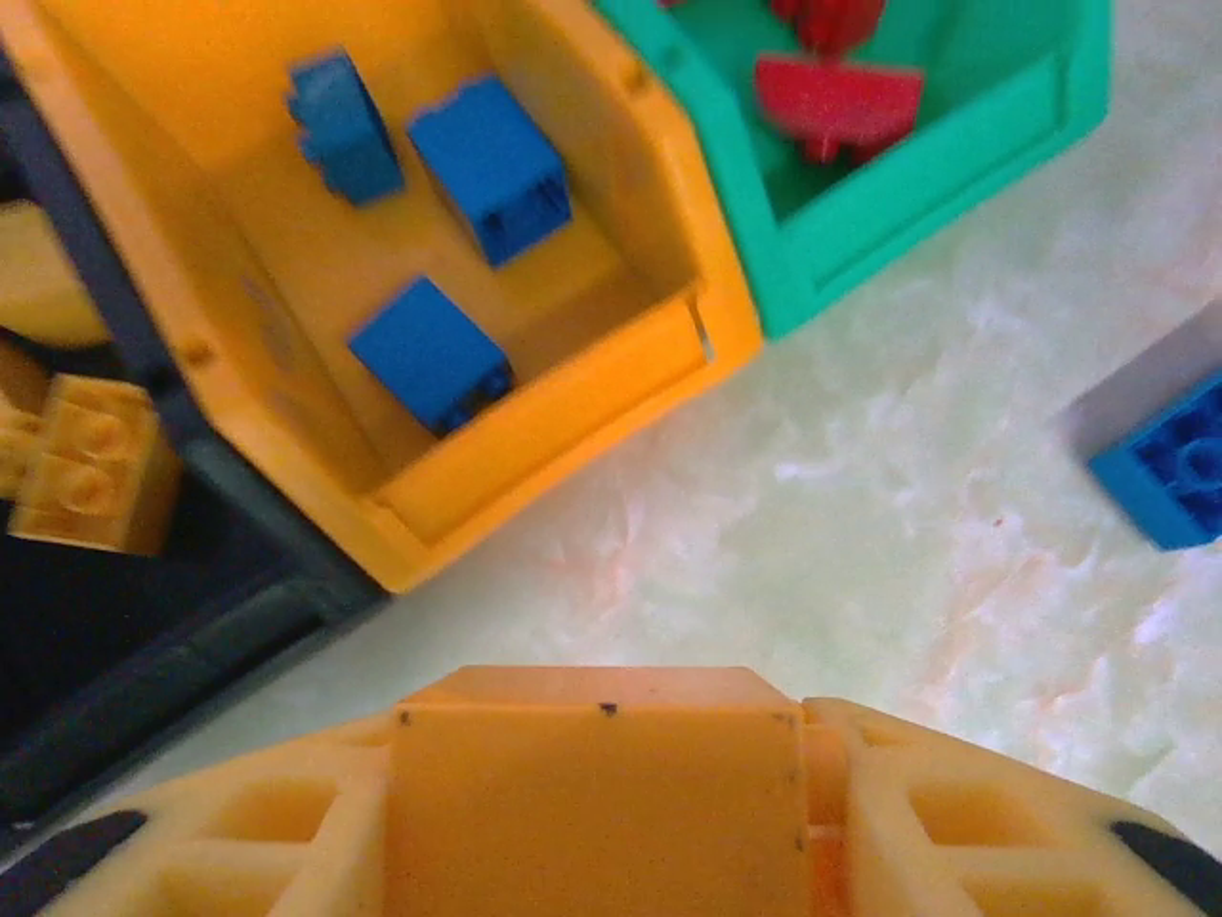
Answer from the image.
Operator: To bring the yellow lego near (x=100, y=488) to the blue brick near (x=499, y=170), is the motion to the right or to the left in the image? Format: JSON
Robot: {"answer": "right"}
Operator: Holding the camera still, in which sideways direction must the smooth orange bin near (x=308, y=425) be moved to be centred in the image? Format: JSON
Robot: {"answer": "right"}
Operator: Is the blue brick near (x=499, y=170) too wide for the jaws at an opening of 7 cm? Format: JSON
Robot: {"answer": false}
